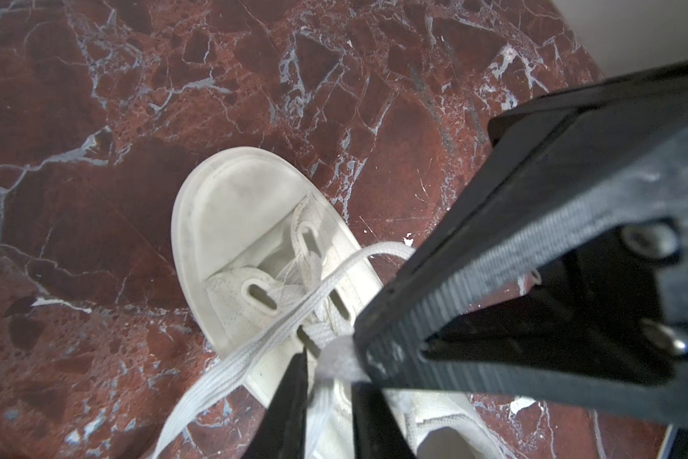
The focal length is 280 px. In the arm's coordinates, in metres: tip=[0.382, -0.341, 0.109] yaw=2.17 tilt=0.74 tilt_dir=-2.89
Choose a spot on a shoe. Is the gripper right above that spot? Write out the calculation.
Shoe: at (277, 276)
Spot straight below the gripper: (327, 371)
Offset right in the picture ~ -0.011 m
Offset up in the picture ~ 0.030 m
Picture right, in the arm's axes = (cos(yaw), sin(yaw)) = (cos(2.17), sin(2.17)) = (-0.564, 0.826)
Picture up, in the arm's axes = (-sin(yaw), cos(yaw)) = (-0.826, -0.564)
Move = offset right * picture right + offset up * picture up = -0.011 * (-0.564, 0.826) + 0.030 * (-0.826, -0.564) = (-0.019, -0.026) m
Target = tip + move = (0.382, -0.341) + (-0.019, -0.026) = (0.363, -0.367) m
Distance to move = sqrt((-0.019)**2 + (-0.026)**2) = 0.032 m
Lined up (within 0.02 m)? 0.032 >= 0.02, so no
